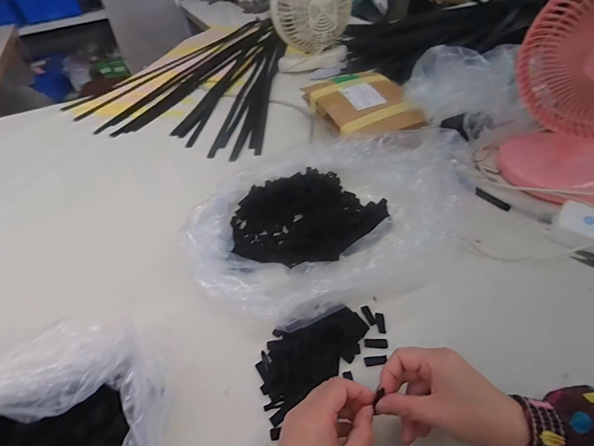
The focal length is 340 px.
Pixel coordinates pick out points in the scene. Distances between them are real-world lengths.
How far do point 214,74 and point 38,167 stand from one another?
553 millimetres

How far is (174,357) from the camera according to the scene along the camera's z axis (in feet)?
1.23

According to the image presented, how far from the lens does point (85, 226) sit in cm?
62.9

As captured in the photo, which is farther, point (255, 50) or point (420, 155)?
point (255, 50)

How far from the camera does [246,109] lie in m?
0.84

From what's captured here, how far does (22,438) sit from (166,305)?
171mm

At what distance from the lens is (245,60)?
107.1 centimetres

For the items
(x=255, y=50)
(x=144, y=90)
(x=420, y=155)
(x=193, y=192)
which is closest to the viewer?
(x=420, y=155)

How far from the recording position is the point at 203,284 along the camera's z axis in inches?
16.82

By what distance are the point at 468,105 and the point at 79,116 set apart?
91.7 cm

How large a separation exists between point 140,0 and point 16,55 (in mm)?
912

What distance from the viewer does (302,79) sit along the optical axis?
97.0 cm

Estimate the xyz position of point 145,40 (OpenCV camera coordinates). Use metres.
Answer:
(-1.042, -1.251, 2.310)

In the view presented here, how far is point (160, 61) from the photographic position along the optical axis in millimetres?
1160

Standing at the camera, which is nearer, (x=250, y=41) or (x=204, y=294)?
(x=204, y=294)

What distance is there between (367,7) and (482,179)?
56.93 inches

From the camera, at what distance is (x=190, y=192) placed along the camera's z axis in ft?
2.27

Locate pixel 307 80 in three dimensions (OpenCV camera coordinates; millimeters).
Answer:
(30, -411, 968)

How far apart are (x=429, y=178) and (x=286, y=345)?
13.23 inches

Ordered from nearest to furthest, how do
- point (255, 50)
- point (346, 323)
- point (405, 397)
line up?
point (405, 397) → point (346, 323) → point (255, 50)

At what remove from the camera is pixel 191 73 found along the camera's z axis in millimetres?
1025

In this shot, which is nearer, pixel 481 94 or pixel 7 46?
pixel 481 94

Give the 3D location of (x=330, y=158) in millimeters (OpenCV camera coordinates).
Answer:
(61, -116, 605)
